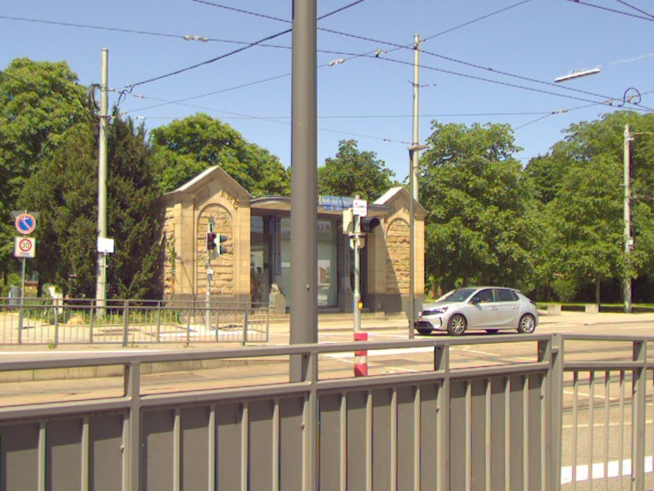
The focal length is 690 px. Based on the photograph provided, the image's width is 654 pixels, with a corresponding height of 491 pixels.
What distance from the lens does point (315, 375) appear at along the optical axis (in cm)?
1088

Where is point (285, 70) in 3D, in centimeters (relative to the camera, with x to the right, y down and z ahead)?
(-17, -67, 280)

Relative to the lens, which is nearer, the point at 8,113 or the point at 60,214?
the point at 60,214

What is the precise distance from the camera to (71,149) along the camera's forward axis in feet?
78.2

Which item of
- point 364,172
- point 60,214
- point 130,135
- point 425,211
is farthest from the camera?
point 364,172

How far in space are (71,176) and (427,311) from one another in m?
12.4

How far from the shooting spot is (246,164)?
46.6 meters

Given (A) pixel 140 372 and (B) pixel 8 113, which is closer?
(A) pixel 140 372

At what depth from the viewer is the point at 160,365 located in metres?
11.3

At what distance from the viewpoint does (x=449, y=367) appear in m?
12.2

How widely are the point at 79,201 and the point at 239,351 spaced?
12223 millimetres

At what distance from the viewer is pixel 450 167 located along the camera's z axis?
34.5 m

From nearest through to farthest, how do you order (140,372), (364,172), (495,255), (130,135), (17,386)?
(17,386) < (140,372) < (130,135) < (495,255) < (364,172)

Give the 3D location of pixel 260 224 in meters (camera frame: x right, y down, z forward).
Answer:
(-3.09, -0.92, 31.40)

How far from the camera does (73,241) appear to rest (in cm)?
2206

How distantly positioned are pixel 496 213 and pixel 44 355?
26.2m

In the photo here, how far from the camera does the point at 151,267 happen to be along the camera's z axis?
24.4 meters

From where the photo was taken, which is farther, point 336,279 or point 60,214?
point 336,279

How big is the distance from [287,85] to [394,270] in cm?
2757

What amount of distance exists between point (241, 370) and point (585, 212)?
35.7m

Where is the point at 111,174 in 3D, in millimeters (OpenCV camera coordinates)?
(-7299, -2340, 22649)

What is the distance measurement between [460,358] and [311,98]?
11.5 m

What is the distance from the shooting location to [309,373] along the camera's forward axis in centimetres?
1109
